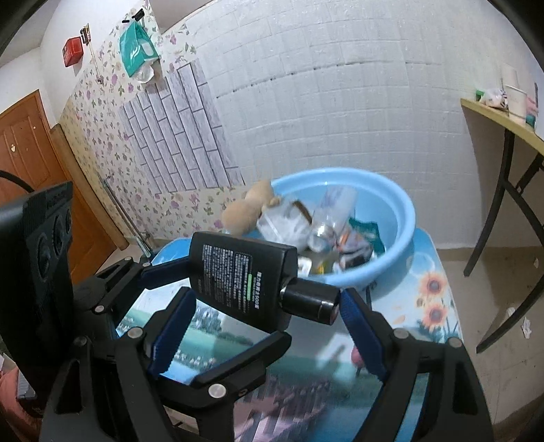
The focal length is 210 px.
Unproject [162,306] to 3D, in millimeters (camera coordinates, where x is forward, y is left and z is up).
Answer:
(327, 198, -152)

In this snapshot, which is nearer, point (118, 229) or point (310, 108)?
point (310, 108)

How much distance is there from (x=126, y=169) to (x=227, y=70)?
3.080 ft

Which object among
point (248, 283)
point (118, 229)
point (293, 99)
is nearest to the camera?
point (248, 283)

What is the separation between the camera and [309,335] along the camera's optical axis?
0.750 ft

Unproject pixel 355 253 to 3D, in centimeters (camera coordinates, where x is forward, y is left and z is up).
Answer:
(18.3, -7.6, -2.9)

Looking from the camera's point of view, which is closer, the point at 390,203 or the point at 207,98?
the point at 390,203

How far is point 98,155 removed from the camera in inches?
43.65

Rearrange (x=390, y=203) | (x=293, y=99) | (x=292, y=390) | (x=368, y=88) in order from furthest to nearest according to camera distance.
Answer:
1. (x=293, y=99)
2. (x=368, y=88)
3. (x=390, y=203)
4. (x=292, y=390)

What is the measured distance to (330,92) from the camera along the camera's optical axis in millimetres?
547

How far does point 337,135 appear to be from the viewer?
62.8cm

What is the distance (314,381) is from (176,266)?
18.4cm

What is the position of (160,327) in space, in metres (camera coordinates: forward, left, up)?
(0.072, 0.046, -0.044)

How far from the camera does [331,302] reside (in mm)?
111

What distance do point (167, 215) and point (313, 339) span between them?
4.132 feet

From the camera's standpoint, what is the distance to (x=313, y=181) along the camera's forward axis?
1.156 ft

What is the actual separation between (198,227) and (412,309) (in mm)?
1163

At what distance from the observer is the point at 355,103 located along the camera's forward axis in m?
0.542

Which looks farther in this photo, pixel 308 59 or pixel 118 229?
pixel 118 229

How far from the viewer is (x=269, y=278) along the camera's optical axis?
127 millimetres

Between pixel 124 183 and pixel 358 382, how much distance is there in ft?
5.132

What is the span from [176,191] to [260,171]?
53.1cm

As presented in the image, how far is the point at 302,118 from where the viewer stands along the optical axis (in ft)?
2.080
